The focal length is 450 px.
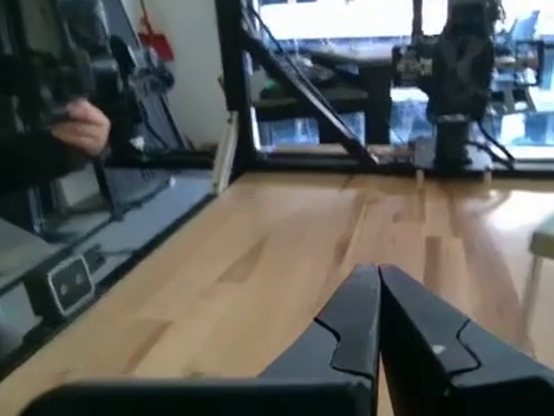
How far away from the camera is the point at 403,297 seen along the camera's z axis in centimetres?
8.3

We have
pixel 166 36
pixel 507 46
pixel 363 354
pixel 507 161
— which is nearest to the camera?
pixel 363 354

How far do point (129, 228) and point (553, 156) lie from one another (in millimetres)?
697

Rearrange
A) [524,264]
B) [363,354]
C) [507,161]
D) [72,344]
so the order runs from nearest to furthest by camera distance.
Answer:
[363,354] < [72,344] < [524,264] < [507,161]

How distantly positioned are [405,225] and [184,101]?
10.374 ft

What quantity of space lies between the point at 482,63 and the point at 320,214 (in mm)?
288

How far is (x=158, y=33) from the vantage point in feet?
10.798

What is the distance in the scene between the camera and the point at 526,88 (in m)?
0.515

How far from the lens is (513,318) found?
372mm

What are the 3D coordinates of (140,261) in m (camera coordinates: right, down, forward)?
(-0.153, 0.061, 0.541)

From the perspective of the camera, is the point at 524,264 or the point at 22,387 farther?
the point at 524,264

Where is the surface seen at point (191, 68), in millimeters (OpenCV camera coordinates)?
(-602, -1011, 3359)

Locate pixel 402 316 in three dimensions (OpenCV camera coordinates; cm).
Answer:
(2.2, 1.9, 7.7)

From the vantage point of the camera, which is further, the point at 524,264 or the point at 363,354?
the point at 524,264

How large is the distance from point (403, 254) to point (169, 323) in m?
0.255

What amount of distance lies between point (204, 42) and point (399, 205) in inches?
116.01

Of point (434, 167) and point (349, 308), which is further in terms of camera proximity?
point (434, 167)

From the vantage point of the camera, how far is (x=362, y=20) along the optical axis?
2953 millimetres

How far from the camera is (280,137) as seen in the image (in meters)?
0.995

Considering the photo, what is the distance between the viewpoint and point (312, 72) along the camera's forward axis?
4.413 ft

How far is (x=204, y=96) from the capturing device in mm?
3449

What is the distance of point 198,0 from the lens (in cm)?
312.9

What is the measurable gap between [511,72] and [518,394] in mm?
579
